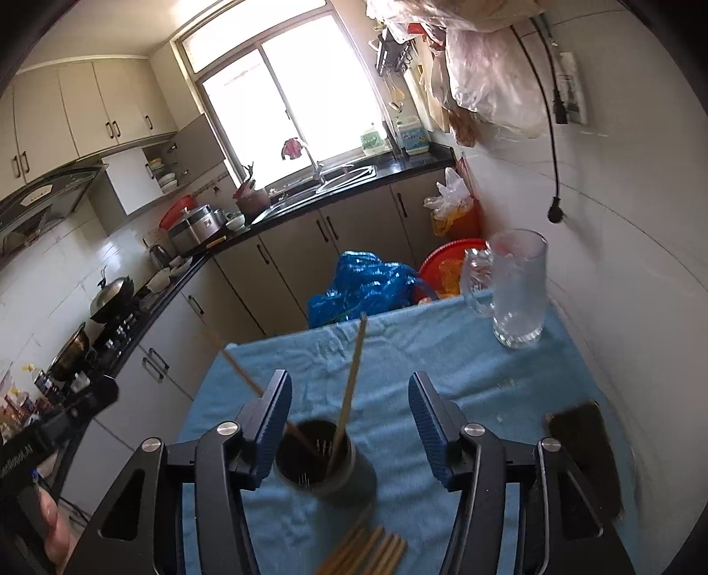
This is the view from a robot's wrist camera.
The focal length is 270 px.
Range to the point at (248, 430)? 7.5 cm.
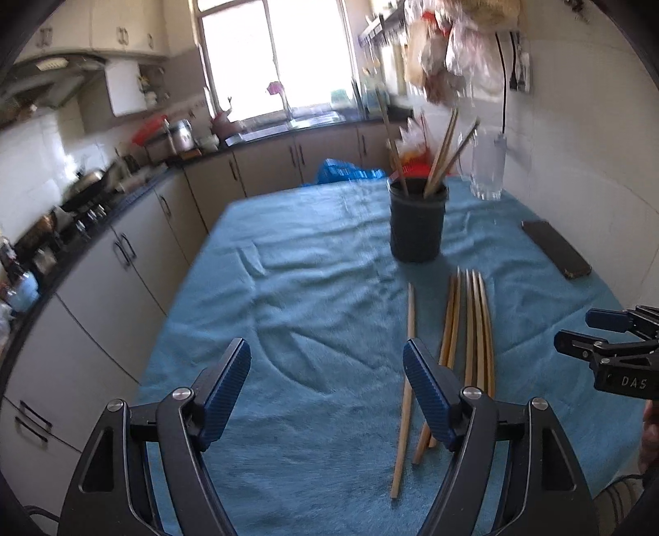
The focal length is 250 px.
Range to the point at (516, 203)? 44.6 cm.
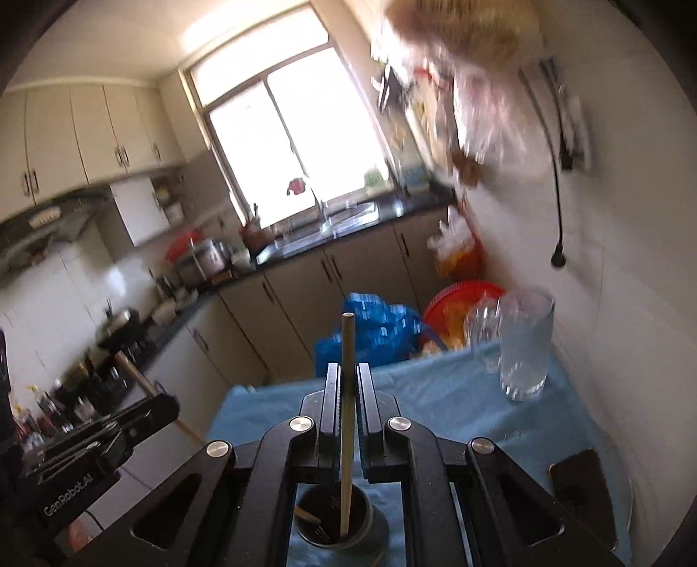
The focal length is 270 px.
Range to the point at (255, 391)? 58.2 cm.
